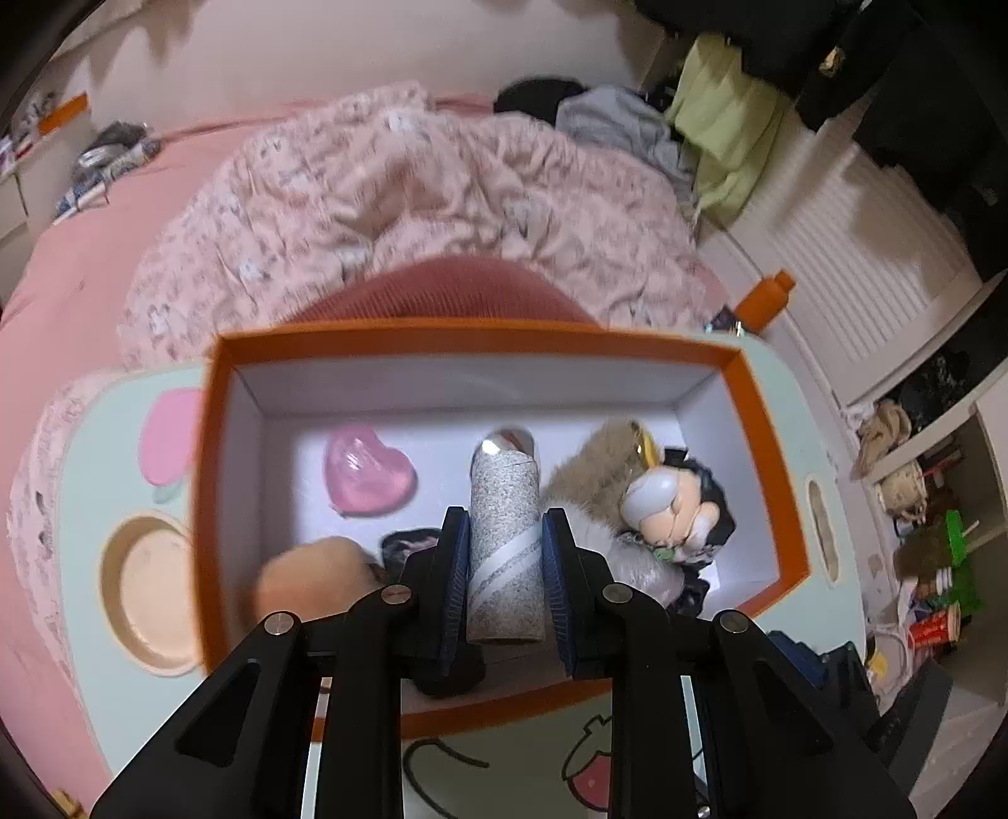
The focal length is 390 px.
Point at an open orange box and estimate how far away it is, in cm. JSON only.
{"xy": [473, 344], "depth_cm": 14.3}
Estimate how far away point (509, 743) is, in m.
0.13
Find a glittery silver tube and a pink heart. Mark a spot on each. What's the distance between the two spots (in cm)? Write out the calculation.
Glittery silver tube: at (504, 554), depth ≈ 10.3 cm
Pink heart: at (368, 472), depth ≈ 15.8 cm
Offset in the image plane ≈ 6.0 cm
Depth offset = 15.8 − 10.3 = 5.5 cm
Distance = √(offset in the image plane² + depth offset²) = √(6.0² + 5.5²) = 8.1 cm
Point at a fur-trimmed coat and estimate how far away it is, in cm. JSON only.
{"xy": [596, 469], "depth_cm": 15.5}
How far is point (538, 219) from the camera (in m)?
0.49
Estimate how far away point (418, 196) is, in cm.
39.9
